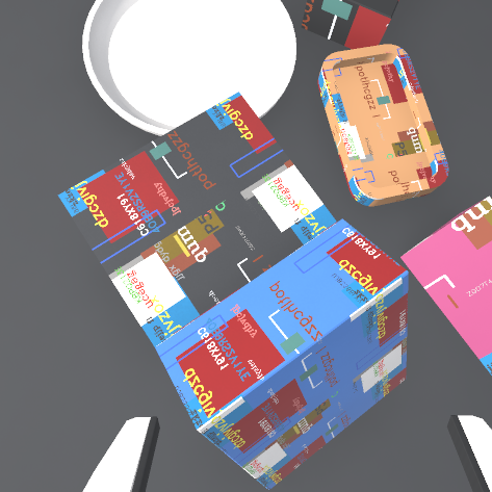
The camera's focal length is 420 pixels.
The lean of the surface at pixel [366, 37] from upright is 0°.
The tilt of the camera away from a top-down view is 13°.
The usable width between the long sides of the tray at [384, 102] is 4.8 centimetres.
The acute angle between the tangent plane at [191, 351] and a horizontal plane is 32°.
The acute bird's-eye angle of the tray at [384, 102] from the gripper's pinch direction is 77°.
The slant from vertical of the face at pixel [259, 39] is 90°.
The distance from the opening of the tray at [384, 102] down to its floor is 0.8 centimetres.
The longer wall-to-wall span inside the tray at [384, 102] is 9.2 centimetres.
